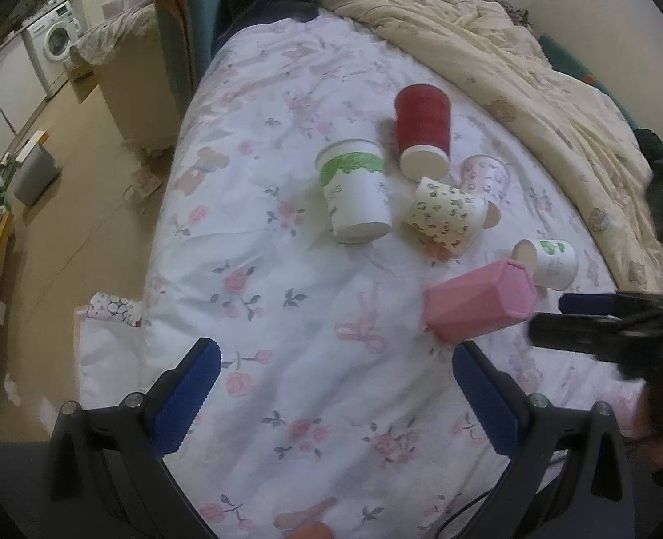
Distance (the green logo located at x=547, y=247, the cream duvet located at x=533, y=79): 69.3 centimetres
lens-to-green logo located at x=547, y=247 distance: 25.5 centimetres
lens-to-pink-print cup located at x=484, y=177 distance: 27.0 centimetres
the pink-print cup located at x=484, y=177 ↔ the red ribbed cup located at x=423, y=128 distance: 9.4 centimetres
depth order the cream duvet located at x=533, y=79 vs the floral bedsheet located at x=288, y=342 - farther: the cream duvet
